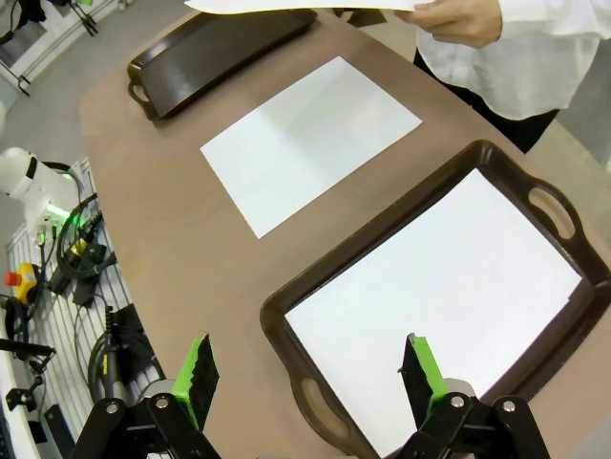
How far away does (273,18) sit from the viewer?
647 mm

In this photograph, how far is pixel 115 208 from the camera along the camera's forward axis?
1.820 ft

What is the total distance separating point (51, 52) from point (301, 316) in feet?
14.258

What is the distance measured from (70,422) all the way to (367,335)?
0.723 m

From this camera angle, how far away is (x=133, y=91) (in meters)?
0.616

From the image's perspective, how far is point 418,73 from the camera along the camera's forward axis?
0.511m

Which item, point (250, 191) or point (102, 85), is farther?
point (102, 85)

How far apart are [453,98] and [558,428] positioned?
1.628 ft

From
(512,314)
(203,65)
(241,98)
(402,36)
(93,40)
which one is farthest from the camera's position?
(93,40)

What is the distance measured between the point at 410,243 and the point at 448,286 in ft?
0.233

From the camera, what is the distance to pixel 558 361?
0.302m

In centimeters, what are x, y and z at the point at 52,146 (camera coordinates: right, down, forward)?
(-203.4, -72.1, 214.9)

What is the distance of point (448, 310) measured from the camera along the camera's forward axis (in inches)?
14.72

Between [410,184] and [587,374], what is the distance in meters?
0.354

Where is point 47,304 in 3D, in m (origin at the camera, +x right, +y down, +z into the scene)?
(-0.672, 0.174, 0.701)

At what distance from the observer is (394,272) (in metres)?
0.404

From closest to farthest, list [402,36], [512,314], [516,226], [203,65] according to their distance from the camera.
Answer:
[512,314]
[516,226]
[203,65]
[402,36]

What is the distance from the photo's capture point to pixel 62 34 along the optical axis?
2663mm

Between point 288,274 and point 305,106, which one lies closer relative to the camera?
point 288,274

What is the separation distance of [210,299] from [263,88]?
14.67 inches

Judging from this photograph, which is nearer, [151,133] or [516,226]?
[516,226]

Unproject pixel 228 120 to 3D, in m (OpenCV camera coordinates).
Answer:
(-0.135, -0.202, 0.562)

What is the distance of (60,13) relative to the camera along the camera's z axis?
2435mm
